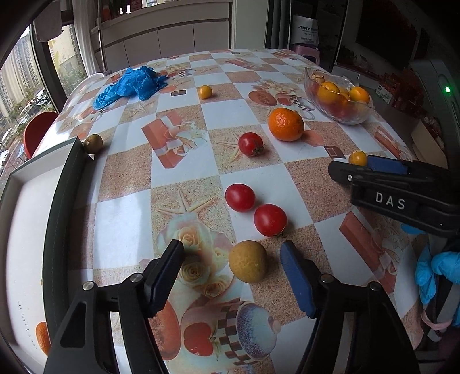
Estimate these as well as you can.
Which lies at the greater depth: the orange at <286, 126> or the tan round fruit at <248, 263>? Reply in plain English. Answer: In this photo, of the orange at <286, 126> and the tan round fruit at <248, 263>, the more distant one is the orange.
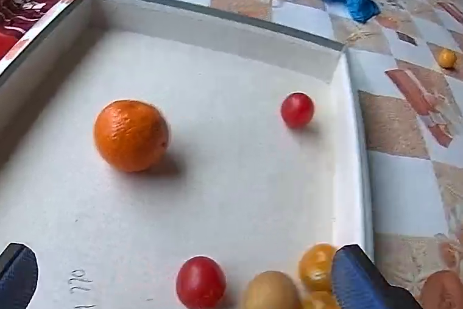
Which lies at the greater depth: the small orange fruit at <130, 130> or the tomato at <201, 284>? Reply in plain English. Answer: In this photo, of the small orange fruit at <130, 130> and the tomato at <201, 284>, the more distant one is the small orange fruit.
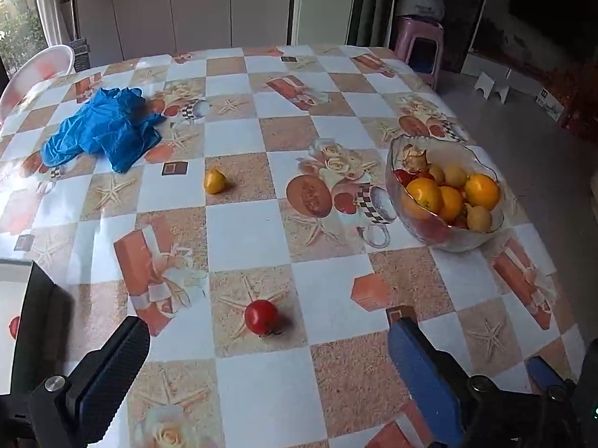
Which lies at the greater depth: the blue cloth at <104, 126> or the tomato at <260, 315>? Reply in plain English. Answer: In this photo, of the blue cloth at <104, 126> and the tomato at <260, 315>, the more distant one is the blue cloth.
